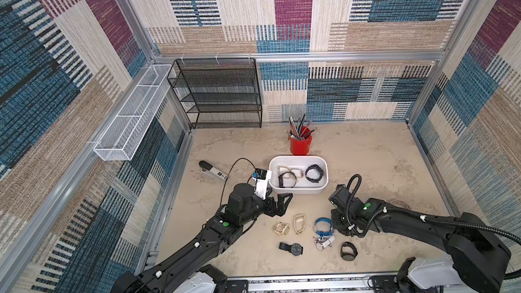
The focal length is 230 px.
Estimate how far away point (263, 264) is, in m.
0.81
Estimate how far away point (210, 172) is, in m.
1.00
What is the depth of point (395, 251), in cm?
82.9
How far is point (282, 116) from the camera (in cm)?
124.5
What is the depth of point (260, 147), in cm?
115.0
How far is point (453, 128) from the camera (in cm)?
95.2
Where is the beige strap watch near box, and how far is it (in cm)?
(301, 173), 101.0 cm
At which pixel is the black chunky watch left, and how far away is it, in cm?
(280, 179), 96.2 cm
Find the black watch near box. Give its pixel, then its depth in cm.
(315, 166), 100.4 cm
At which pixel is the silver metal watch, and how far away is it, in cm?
(321, 243), 81.9 cm
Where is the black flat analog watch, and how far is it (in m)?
(295, 249), 0.829 m
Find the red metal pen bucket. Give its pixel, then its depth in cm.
(301, 146), 109.6 cm
